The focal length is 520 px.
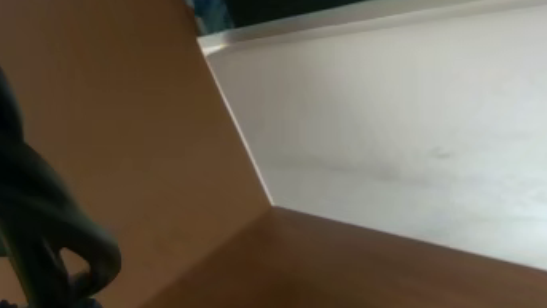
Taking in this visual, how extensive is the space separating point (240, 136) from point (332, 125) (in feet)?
1.018

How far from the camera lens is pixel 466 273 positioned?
724mm

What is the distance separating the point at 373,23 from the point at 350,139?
0.225 meters

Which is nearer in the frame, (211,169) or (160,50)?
(160,50)

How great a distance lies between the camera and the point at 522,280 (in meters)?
0.668

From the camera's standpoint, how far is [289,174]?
1.066 metres

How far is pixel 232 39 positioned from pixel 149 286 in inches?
19.49

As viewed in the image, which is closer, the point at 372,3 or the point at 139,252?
the point at 372,3

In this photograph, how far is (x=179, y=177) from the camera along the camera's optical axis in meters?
1.047

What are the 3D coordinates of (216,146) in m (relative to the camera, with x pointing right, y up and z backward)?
(-0.114, 0.017, -1.098)

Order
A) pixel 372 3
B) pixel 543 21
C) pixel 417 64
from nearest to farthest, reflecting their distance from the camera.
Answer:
pixel 543 21, pixel 417 64, pixel 372 3

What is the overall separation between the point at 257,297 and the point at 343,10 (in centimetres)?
49.1

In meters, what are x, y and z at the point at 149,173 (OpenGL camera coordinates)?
(-0.227, -0.035, -1.007)

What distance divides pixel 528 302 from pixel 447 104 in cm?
27.6

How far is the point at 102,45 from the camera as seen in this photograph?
941 mm

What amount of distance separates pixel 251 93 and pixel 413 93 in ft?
1.323

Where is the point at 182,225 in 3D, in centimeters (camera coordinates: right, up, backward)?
(-17.4, -14.1, -105.4)

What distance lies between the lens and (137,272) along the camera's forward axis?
1.004 meters

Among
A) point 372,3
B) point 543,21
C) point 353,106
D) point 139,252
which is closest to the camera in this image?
point 543,21

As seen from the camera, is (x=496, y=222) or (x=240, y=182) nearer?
(x=496, y=222)

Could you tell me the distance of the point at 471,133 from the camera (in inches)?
25.50

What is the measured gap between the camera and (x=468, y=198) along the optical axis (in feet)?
2.332

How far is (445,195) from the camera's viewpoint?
0.744 meters
